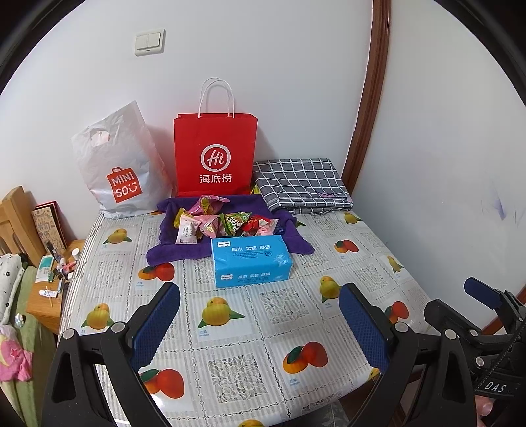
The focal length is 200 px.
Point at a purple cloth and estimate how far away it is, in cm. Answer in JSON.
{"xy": [165, 252], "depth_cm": 40.7}
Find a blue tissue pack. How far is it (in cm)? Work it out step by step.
Position in the image: (254, 260)
Opposite edges: (213, 263), (289, 255)
Size in pixels = sqrt((289 - 213)^2 + (263 - 255)^2) = 76 px
True size ≈ 15.1 cm
Depth = focal length * true size / size in pixels = 200 * 15.1 / 76 = 39.7 cm
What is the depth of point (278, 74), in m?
0.513
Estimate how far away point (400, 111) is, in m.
0.516
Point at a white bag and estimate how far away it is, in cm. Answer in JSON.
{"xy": [121, 166], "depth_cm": 41.5}
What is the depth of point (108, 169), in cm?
41.0
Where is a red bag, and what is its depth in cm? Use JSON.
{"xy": [214, 144], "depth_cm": 50.5}
